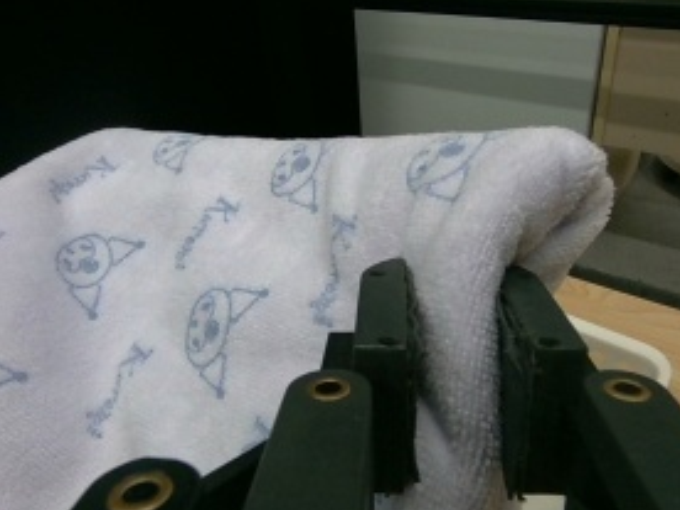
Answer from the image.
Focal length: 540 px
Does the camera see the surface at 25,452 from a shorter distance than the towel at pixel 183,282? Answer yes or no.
yes
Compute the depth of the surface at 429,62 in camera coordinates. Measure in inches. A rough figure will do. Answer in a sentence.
In camera coordinates, the surface at 429,62 has a depth of 57 in.
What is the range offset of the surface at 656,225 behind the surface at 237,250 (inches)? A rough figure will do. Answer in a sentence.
The extra depth of the surface at 656,225 over the surface at 237,250 is 53 in.
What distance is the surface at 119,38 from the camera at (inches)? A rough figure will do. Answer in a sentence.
From the look of it, the surface at 119,38 is 44 in from the camera.
